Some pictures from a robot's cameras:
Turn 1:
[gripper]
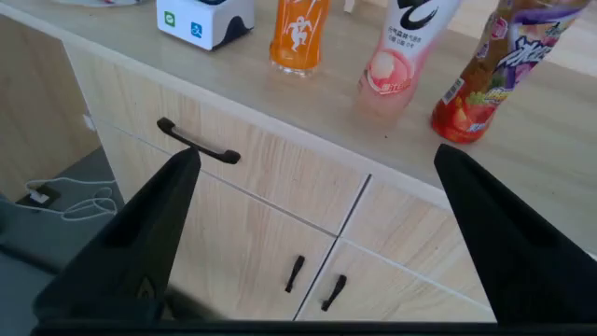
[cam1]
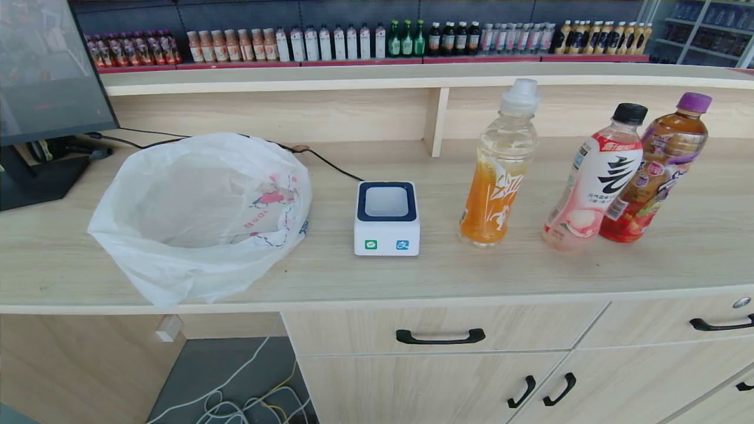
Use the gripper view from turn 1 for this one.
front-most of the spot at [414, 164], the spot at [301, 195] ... the spot at [414, 164]
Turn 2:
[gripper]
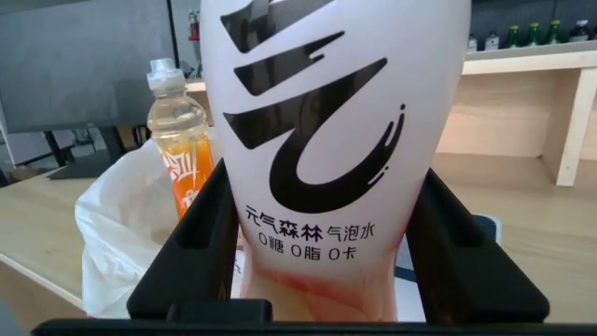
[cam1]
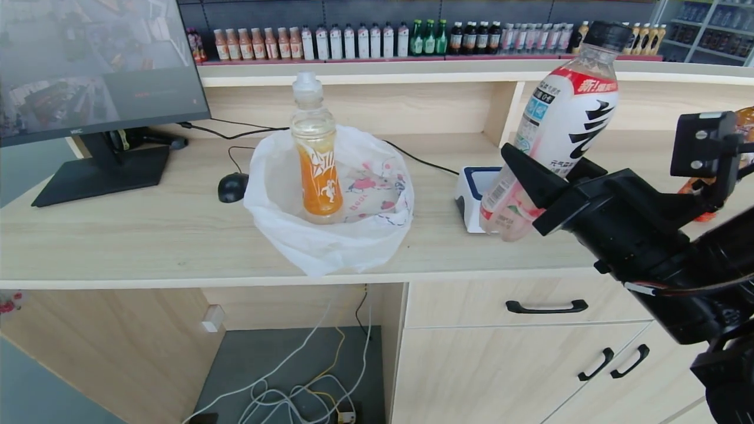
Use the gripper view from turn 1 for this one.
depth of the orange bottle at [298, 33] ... 0.36 meters
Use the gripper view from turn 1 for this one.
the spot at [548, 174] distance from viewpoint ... 0.37 meters
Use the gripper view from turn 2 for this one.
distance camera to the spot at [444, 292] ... 0.08 meters
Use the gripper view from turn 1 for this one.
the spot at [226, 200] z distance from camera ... 0.52 meters
